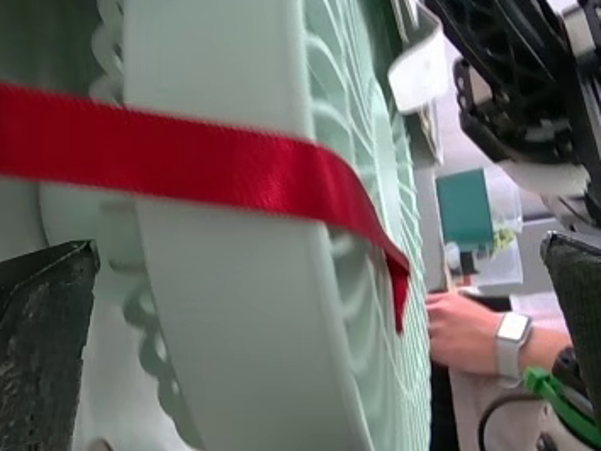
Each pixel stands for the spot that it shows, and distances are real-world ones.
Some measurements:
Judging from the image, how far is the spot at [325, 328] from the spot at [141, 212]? 2.5 cm.
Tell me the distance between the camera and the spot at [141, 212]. 7.7 cm.
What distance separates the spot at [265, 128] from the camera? 7.5 cm.
